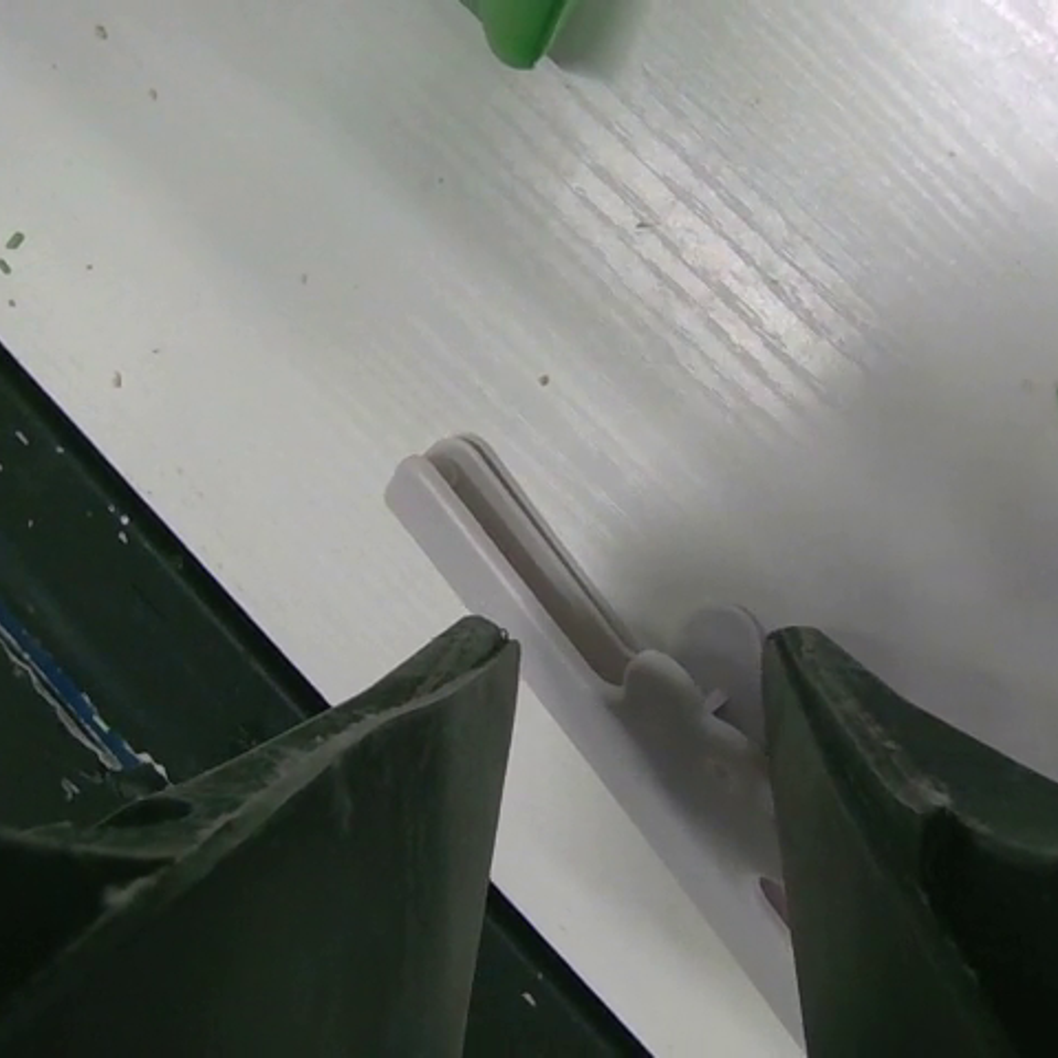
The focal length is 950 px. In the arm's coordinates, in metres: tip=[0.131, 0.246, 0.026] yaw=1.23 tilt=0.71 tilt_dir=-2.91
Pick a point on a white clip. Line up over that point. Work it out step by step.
White clip: pixel (655, 710)
Spot straight below the gripper: (683, 600)
Offset right in the picture ≈ -0.003 m
Offset up in the picture ≈ -0.020 m
Picture right, in the arm's axes = (cos(yaw), sin(yaw)) = (cos(1.23), sin(1.23)) = (0.334, 0.942)
Picture up, in the arm's axes = (-sin(yaw), cos(yaw)) = (-0.942, 0.334)
Move = offset right · picture right + offset up · picture up = -0.003 · (0.334, 0.942) + (-0.020) · (-0.942, 0.334) = (0.018, -0.010) m
Goal = tip + move = (0.131, 0.246) + (0.018, -0.010) = (0.149, 0.236) m
Distance to move = √(0.018² + (-0.010)²) = 0.021 m
Lined up before the move (within 0.02 m)? 0.021 ≥ 0.02, so no
